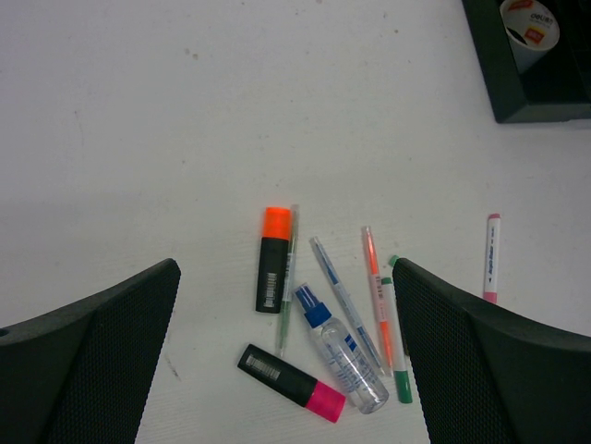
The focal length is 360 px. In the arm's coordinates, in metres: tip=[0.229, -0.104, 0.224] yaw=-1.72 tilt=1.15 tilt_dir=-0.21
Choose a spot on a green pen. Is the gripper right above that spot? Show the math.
Green pen: at (286, 302)
Going straight down, the gripper lands at: (259, 314)
Gap right in the picture ≈ 0.026 m
Gap up in the picture ≈ 0.011 m
Picture right, in the arm's axes = (cos(yaw), sin(yaw)) = (cos(-1.72), sin(-1.72)) = (-0.149, -0.989)
Picture up, in the arm's axes = (-sin(yaw), cos(yaw)) = (0.989, -0.149)
Move = gap right · picture right + gap up · picture up = 0.026 · (-0.149, -0.989) + 0.011 · (0.989, -0.149) = (0.007, -0.027) m
Target = tip + move = (0.229, -0.104) + (0.007, -0.027) = (0.236, -0.131) m
Distance to move = √(0.007² + (-0.027)²) = 0.028 m
Lined up (within 0.02 m)? 0.028 ≥ 0.02, so no
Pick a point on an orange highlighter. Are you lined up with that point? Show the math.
Orange highlighter: at (380, 305)
Going straight down, the gripper lands at: (259, 314)
Gap right in the picture ≈ 0.121 m
Gap up in the picture ≈ 0.010 m
Picture right, in the arm's axes = (cos(yaw), sin(yaw)) = (cos(-1.72), sin(-1.72)) = (-0.149, -0.989)
Picture up, in the arm's axes = (-sin(yaw), cos(yaw)) = (0.989, -0.149)
Move = gap right · picture right + gap up · picture up = 0.121 · (-0.149, -0.989) + 0.010 · (0.989, -0.149) = (-0.008, -0.121) m
Target = tip + move = (0.229, -0.104) + (-0.008, -0.121) = (0.221, -0.225) m
Distance to move = √((-0.008)² + (-0.121)²) = 0.121 m
Lined up (within 0.02 m)? 0.121 ≥ 0.02, so no
